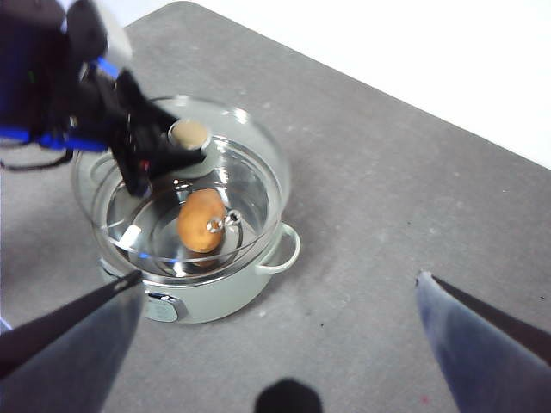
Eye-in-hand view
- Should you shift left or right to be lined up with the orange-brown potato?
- left
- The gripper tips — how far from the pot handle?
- about 36.5 cm
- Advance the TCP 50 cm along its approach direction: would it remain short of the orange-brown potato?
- no
